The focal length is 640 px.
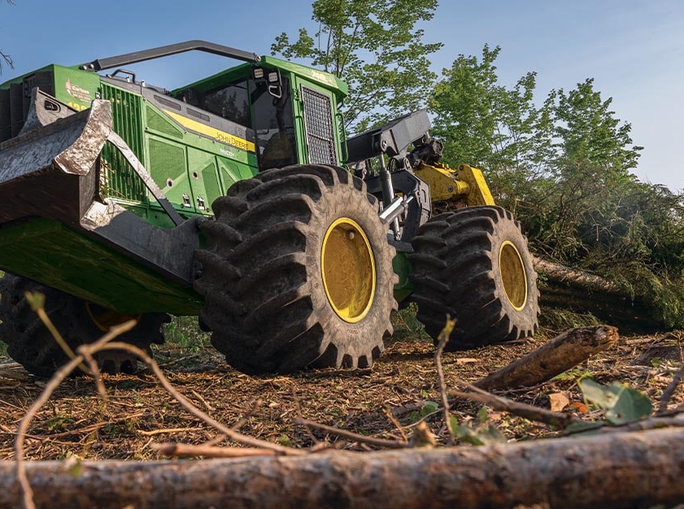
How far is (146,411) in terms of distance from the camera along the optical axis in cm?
365

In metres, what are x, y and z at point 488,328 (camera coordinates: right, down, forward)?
(1.52, 0.77, 6.68)

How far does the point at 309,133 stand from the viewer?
6.42m

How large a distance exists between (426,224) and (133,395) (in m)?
3.94

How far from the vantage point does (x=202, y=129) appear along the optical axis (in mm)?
5688

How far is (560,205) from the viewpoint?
9.50m

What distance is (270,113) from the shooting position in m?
6.28

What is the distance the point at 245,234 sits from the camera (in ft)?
14.2

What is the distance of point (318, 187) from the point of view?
4.66 metres

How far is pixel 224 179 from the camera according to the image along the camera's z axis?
5801mm

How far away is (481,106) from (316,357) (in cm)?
1872

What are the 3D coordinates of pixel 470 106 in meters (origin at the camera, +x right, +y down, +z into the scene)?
(4.32, -4.97, 21.52)

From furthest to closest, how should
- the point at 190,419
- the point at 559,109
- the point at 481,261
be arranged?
1. the point at 559,109
2. the point at 481,261
3. the point at 190,419

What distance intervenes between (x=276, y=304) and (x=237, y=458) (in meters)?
2.89

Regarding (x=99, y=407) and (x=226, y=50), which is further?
(x=226, y=50)

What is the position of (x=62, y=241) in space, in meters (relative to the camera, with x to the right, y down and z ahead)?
(-1.86, -0.09, 4.23)

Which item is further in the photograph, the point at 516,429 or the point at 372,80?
the point at 372,80

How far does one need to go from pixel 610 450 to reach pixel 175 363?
302 inches

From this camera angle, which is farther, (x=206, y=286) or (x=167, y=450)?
(x=206, y=286)

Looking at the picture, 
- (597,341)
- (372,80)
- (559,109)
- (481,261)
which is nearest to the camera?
(597,341)

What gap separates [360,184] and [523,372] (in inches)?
110

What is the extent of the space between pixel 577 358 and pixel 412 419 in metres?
0.79

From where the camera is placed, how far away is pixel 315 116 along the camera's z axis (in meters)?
6.55
